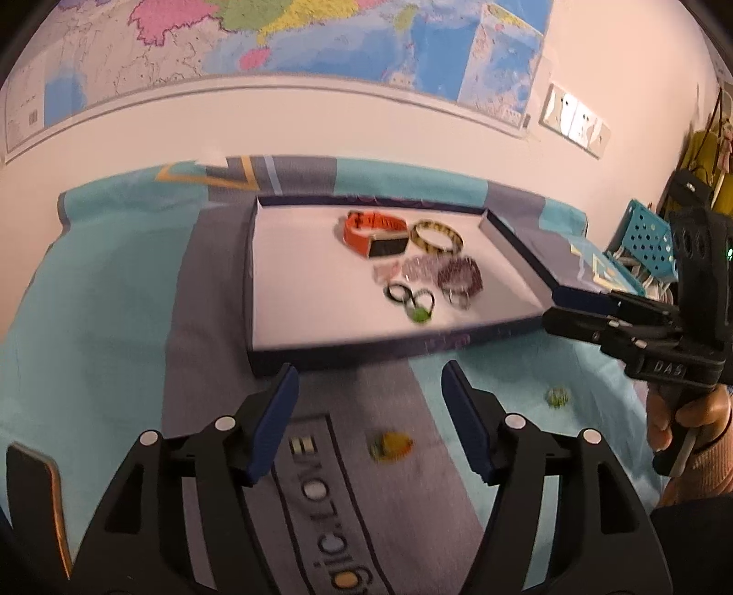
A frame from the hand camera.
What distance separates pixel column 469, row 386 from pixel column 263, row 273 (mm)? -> About 184 mm.
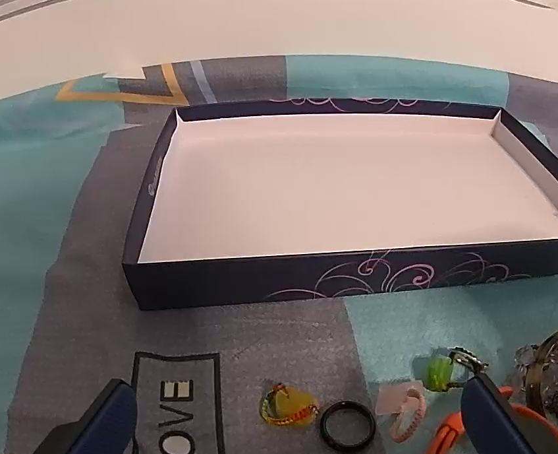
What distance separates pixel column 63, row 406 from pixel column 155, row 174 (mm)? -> About 151 mm.
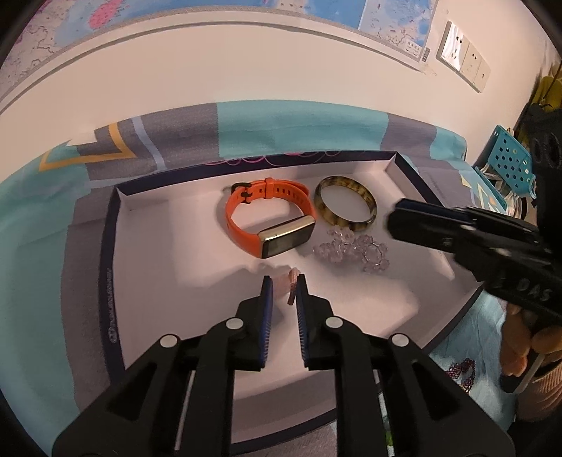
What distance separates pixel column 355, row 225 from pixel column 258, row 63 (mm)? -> About 193 mm.
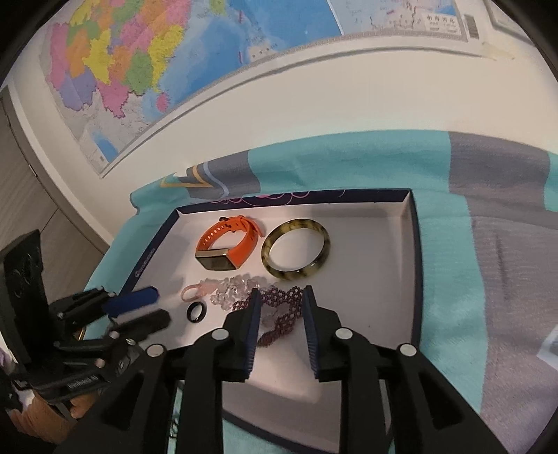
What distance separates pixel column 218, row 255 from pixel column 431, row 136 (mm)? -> About 250 mm.
